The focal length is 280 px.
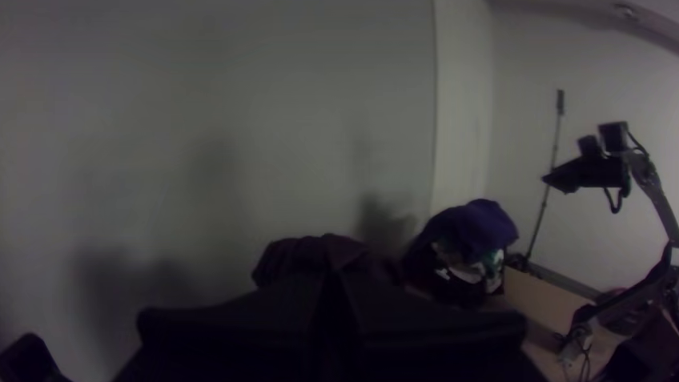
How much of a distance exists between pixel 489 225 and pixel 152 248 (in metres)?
0.853

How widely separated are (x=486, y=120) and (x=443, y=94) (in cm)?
73.3

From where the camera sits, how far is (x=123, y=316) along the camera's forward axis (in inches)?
17.63

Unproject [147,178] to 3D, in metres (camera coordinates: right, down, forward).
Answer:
(-0.384, -0.027, 0.458)

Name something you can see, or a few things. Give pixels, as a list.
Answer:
- dark cloth (309, 251)

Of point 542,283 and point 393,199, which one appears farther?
point 393,199

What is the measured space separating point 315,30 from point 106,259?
0.749m

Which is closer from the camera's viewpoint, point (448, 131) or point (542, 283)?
point (542, 283)

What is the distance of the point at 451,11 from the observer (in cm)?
110.0

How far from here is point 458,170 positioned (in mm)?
1486

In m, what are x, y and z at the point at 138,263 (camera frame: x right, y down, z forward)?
(-0.435, 0.155, 0.467)

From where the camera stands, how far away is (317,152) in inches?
29.70

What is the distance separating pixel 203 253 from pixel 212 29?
1.666ft

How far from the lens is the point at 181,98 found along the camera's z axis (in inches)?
18.50

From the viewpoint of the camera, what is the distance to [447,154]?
1331 mm

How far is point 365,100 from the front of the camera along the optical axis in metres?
0.837

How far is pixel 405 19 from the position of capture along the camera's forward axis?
2.875ft

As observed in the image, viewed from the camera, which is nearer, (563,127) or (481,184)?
(563,127)
